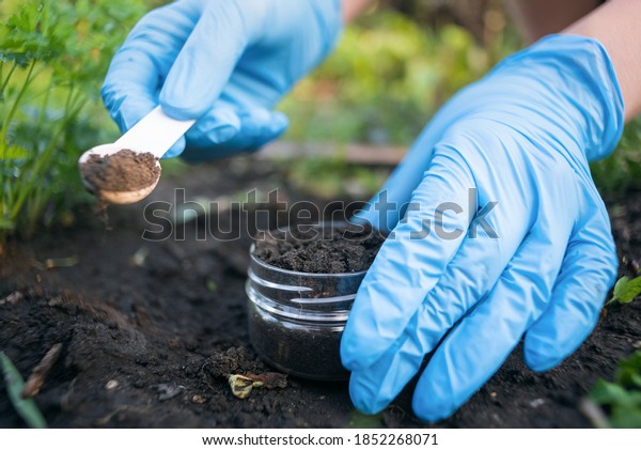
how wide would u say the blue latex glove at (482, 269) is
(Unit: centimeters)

Roughly 10.2 centimeters

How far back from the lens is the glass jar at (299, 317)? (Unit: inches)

Roughly 12.6 inches

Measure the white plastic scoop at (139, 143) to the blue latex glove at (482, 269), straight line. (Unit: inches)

Roughly 6.1 inches

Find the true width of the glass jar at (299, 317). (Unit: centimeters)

Roughly 6.8 centimeters

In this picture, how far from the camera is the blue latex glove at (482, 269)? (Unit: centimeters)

Roughly 30.8 centimeters

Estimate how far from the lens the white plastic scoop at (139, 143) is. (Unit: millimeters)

Roughly 321 millimeters

